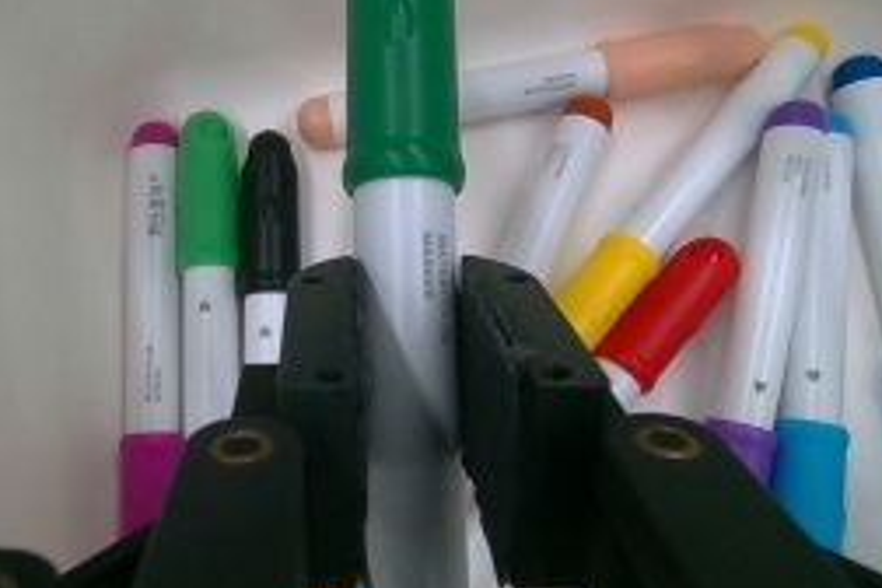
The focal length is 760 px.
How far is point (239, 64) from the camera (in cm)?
21.8
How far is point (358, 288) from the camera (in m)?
0.098
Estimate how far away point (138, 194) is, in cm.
21.4
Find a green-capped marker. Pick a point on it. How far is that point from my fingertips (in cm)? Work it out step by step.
Where the fingertips would meet: at (402, 310), depth ≈ 11.2 cm
Green-capped marker: at (400, 57), depth ≈ 10.4 cm
Forward = object depth - fingertip depth = 10.4 - 11.2 = -0.8 cm
Right of the fingertips ≈ -0.1 cm
Down from the fingertips ≈ -3.5 cm
Distance = sqrt(forward^2 + right^2 + down^2) = sqrt((-0.8)^2 + (-0.1)^2 + (-3.5)^2) = 3.6 cm
